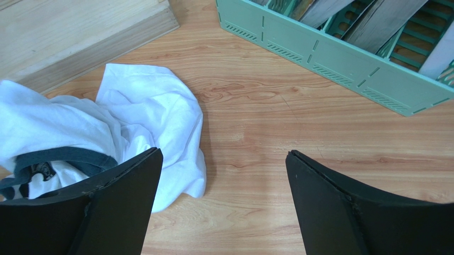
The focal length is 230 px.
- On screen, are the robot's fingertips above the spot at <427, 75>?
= no
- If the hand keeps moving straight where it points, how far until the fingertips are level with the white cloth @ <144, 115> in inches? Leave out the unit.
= 6.1
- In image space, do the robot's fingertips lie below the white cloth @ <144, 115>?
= yes
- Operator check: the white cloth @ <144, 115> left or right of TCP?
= left
